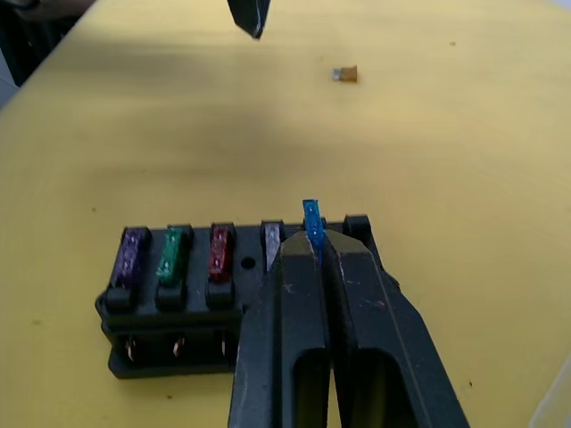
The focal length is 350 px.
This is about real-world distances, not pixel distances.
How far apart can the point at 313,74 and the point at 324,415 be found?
25.1 cm

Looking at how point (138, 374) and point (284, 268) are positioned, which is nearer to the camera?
point (284, 268)

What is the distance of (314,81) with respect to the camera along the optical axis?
10.28 inches

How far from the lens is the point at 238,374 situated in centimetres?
5.7

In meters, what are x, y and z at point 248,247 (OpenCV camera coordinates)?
(-0.014, 0.013, 0.129)

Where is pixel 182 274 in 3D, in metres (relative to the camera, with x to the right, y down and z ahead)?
(-0.036, 0.022, 0.120)

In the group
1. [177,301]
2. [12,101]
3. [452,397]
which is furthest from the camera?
[12,101]

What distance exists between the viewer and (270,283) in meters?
0.073

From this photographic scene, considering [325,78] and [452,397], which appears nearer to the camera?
[452,397]

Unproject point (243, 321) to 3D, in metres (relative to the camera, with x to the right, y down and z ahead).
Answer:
(-0.008, 0.020, 0.065)

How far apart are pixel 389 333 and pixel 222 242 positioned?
0.251 feet

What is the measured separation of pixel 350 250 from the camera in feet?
0.258

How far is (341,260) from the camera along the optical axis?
0.074 metres

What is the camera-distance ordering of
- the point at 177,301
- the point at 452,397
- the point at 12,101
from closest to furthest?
the point at 452,397 → the point at 177,301 → the point at 12,101

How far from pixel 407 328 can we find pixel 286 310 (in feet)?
0.071

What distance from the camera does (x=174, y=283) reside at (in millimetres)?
114

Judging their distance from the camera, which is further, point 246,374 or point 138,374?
point 138,374

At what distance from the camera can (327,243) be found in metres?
0.090

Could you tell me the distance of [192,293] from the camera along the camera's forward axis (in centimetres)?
11.6

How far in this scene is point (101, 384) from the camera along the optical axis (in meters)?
0.122

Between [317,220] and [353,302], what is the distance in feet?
0.165

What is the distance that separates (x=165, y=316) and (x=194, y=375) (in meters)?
0.029

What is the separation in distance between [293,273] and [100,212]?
5.30 inches
